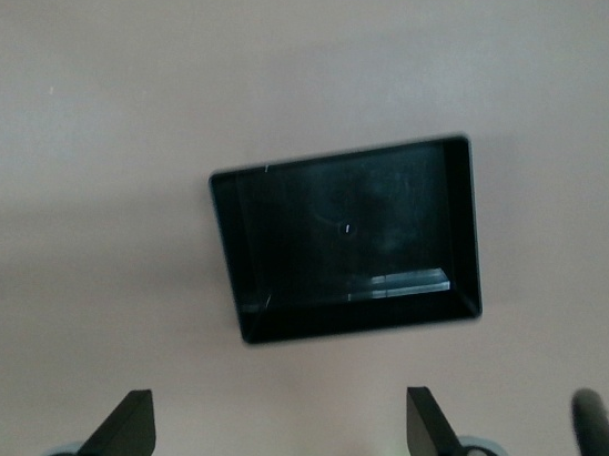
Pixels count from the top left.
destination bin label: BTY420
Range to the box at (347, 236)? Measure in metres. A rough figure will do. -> approximately 0.65 m
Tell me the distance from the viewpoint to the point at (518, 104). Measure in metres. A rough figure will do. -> approximately 0.58 m
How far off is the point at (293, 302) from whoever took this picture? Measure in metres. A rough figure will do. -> approximately 0.68 m
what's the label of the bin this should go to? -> BTY420
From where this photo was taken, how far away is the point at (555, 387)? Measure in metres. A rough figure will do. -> approximately 0.67 m
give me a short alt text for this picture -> empty black tray on a pale surface
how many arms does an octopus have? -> an octopus has eight arms.
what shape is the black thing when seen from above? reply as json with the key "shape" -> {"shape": "rectangle"}
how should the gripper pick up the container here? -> pinch one of its thin side walls from above and lift slowly so it stays level.
